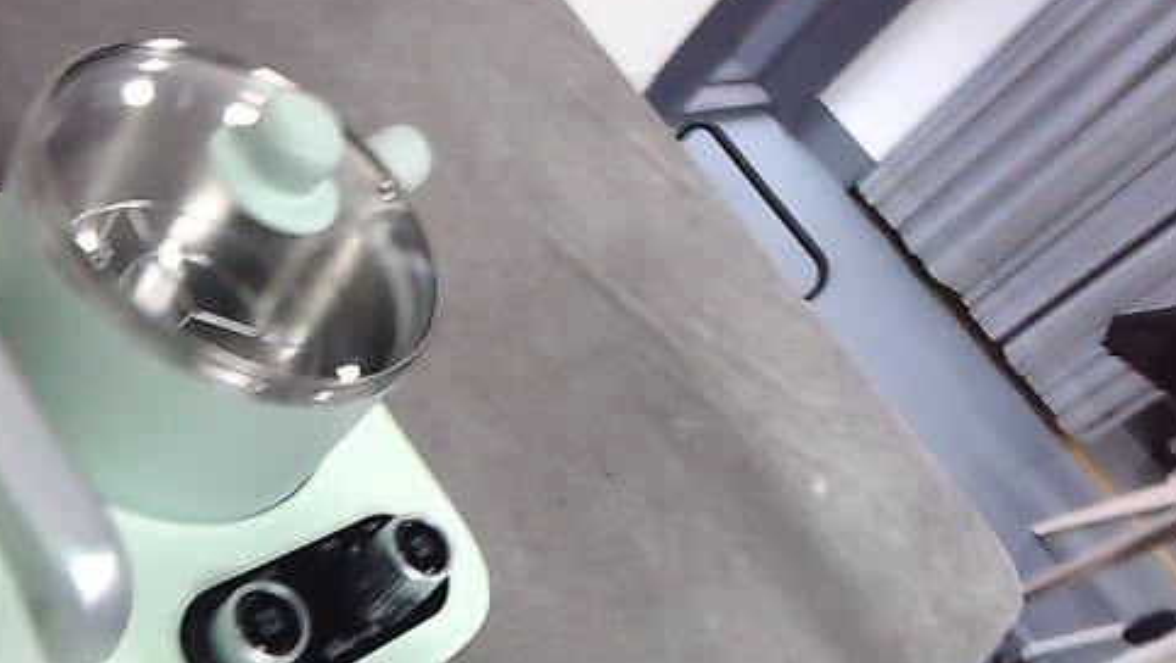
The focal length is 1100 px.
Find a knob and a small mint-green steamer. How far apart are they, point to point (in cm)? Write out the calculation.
Knob: pixel (261, 620), depth ≈ 39.1 cm
Small mint-green steamer: pixel (208, 193), depth ≈ 38.6 cm
Difference in the image plane ≈ 15.0 cm
Depth difference = 39.1 − 38.6 = 0.5 cm
Distance = √(difference in the image plane² + depth difference²) = √(15.0² + 0.5²) = 15.0 cm
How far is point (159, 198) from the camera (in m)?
0.424
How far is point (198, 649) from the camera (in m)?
0.391
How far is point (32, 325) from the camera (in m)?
0.366
